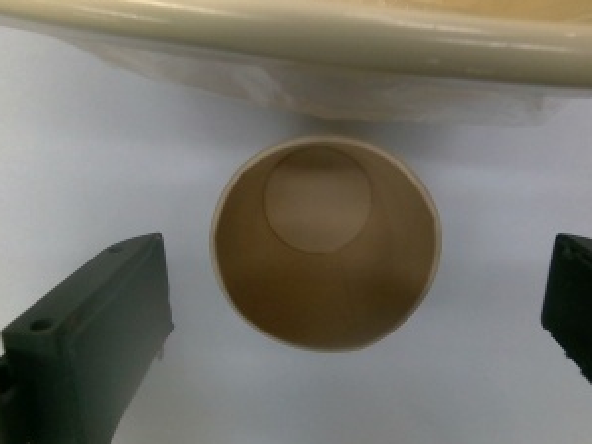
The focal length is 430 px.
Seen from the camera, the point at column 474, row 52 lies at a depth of 6 cm.
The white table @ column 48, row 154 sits 21 cm from the camera.
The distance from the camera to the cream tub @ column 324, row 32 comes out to 6 cm.
